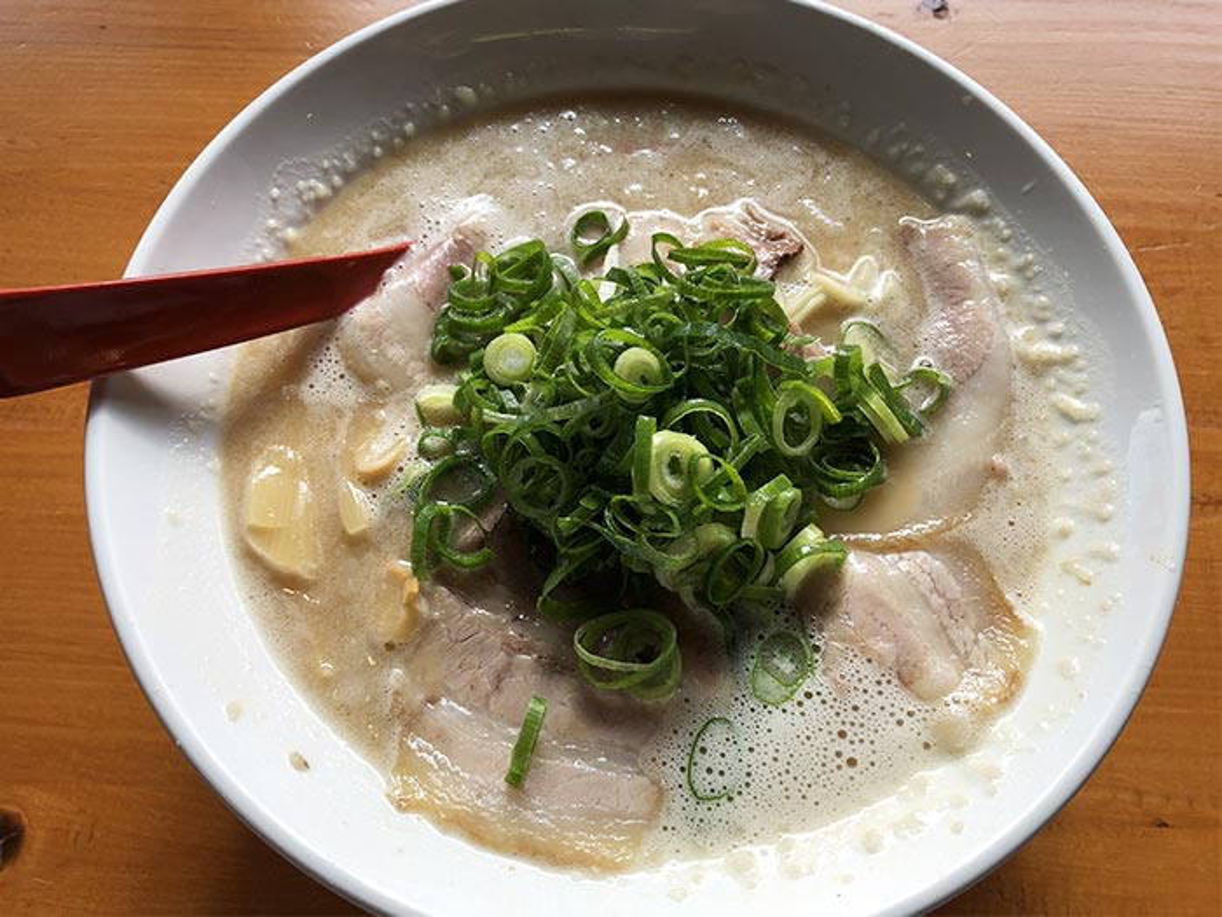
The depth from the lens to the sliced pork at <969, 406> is 0.325 m.
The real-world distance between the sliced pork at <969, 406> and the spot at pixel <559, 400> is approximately 0.081 m.
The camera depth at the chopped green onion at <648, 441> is 0.294 m.
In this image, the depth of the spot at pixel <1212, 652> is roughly 0.334 m.
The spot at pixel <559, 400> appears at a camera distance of 0.305 m.
